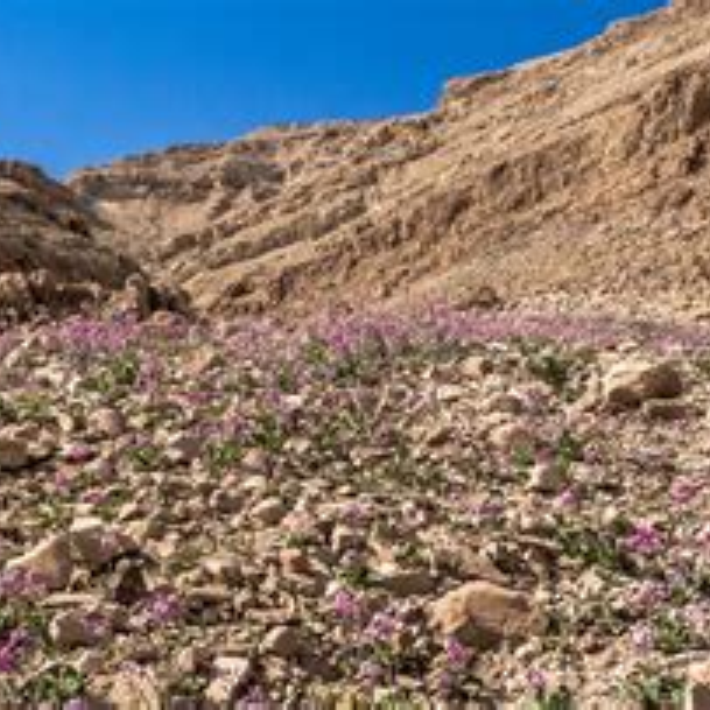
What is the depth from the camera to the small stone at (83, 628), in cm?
655.1
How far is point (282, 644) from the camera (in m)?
6.609
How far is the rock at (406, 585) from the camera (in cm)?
725.4
